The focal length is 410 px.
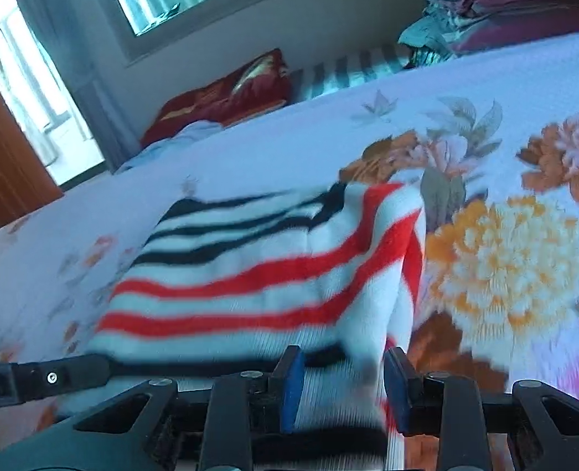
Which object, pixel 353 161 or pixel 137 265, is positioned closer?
pixel 137 265

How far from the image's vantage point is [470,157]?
31.1 centimetres

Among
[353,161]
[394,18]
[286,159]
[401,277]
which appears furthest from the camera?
[394,18]

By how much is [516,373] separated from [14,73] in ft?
15.009

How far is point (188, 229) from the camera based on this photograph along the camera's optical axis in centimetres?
33.5

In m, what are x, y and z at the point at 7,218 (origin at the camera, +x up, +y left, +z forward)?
(0.134, 1.776, 2.138)

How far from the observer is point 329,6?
5.317ft

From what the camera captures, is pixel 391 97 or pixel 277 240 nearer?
pixel 277 240

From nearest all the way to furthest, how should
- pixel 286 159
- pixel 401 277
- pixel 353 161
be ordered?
pixel 401 277
pixel 353 161
pixel 286 159

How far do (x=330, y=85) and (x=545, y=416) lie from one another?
1.535 m

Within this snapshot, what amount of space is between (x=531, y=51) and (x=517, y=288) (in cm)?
36.1

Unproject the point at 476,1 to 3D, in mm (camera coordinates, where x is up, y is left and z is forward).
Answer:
(562, -419, 785)

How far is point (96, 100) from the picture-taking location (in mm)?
1874

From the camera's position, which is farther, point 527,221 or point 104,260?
point 104,260

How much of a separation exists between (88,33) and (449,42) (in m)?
1.808

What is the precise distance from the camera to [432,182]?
0.308m

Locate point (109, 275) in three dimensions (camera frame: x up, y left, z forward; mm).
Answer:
(-41, 198, 420)

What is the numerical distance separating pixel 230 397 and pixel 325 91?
1.465m

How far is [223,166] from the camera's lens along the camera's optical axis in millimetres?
492

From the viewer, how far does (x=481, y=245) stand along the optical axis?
24.0cm

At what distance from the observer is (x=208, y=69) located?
1839 mm

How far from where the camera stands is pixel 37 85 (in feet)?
11.222

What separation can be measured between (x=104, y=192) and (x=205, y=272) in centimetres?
45.3
